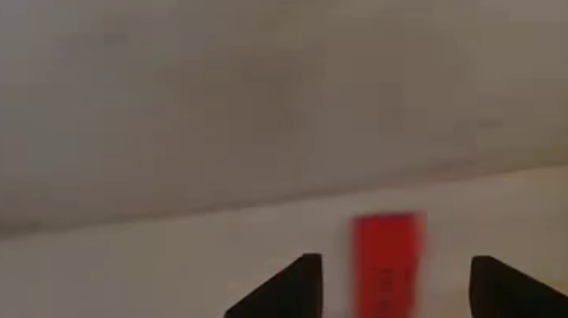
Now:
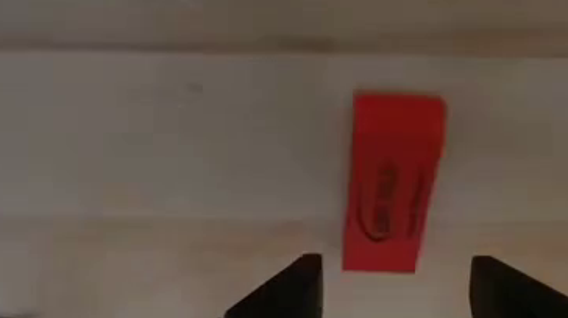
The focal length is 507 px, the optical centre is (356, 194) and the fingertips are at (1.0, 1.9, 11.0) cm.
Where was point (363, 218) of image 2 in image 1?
[369, 305]
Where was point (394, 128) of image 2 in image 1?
[383, 239]
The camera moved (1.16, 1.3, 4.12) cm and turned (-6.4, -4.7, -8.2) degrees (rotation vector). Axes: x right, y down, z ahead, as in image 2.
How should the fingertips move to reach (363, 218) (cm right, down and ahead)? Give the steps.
Same point in image 1: (369, 305)
Lens distortion: small
Corrected for the turn = (369, 305) rotated by (6.4, 4.7, 8.2) degrees = (398, 251)
Parallax in x = 398 - 363 = 35 px
Pixels from centre = 398 - 356 = 42 px
Depth = (focal length * move right - pixels from centre * move ahead) / parallax = (507 * 1.16 - 42 * 4.12) / 35 = (588.12 - 173.04) / 35 = 415.08 / 35 = 11.9 cm
Right of the camera = (x - centre x) * depth / focal length = (363 - 356) * 11.9 / 507 = 0.2 cm
Down from the camera = (y - centre y) * depth / focal length = (218 - 194) * 11.9 / 507 = 0.6 cm
Offset = (right, down, depth) - fingertips = (0.2, 0.6, 11.9) - (1.0, 1.9, 11.0) = (-0.8, -1.3, 0.9) cm
Between the fingers? maybe
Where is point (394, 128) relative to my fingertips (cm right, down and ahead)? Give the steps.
Same point in image 1: (383, 239)
Lens distortion: small
Corrected for the turn = (383, 239) rotated by (6.4, 4.7, 8.2) degrees = (422, 189)
Parallax in y = 189 - 128 = 61 px
Pixels from centre = 189 - 194 = -5 px
Depth = (focal length * move down - pixels from centre * move ahead) / parallax = (507 * 1.3 - (-5) * 4.12) / 61 = (659.1 - (-20.6)) / 61 = 679.7 / 61 = 11.1 cm
Right of the camera = (x - centre x) * depth / focal length = (394 - 356) * 11.1 / 507 = 0.8 cm
Down from the camera = (y - centre y) * depth / focal length = (128 - 194) * 11.1 / 507 = -1.4 cm
Offset = (right, down, depth) - fingertips = (0.8, -1.4, 11.1) - (1.0, 1.9, 11.0) = (-0.2, -3.3, 0.1) cm
Between the fingers? no
